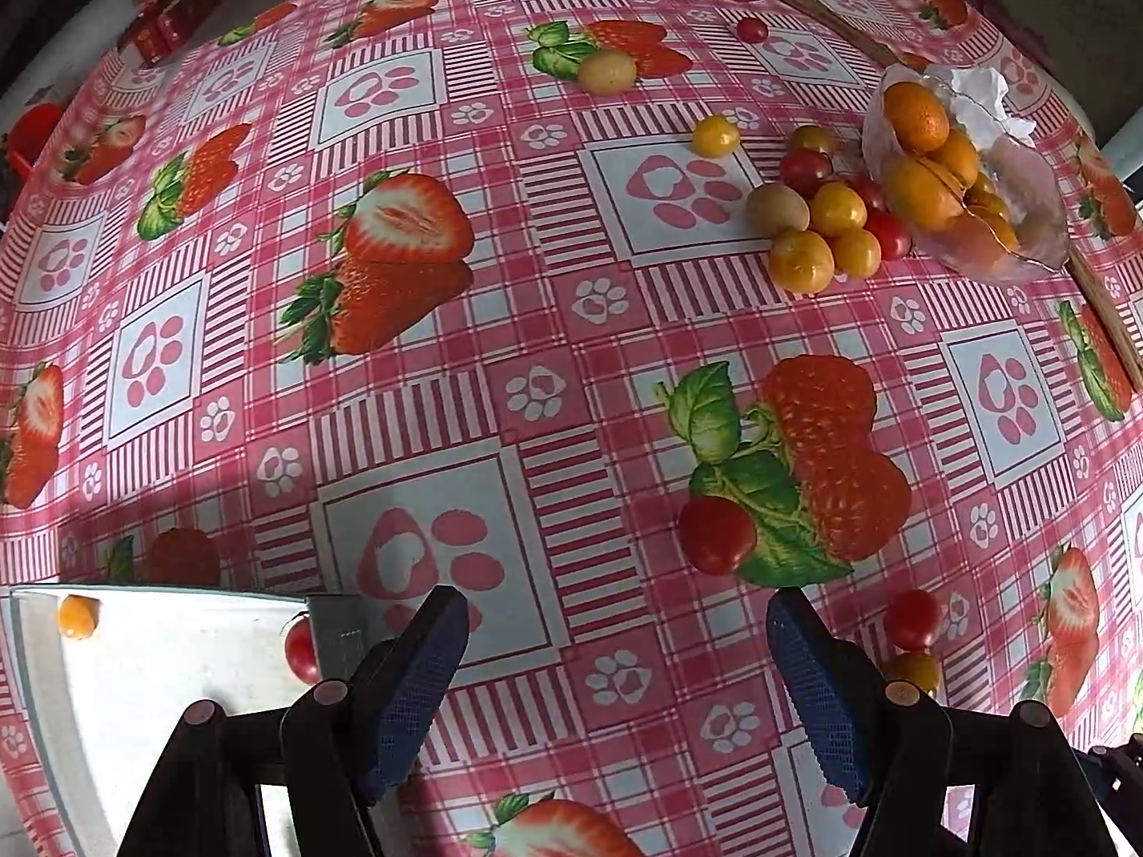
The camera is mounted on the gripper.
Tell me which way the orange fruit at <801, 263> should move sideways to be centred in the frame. left
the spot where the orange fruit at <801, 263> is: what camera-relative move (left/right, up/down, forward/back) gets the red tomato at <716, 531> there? right 0.037 m, up 0.090 m, forward 0.020 m
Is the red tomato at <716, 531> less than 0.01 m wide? no
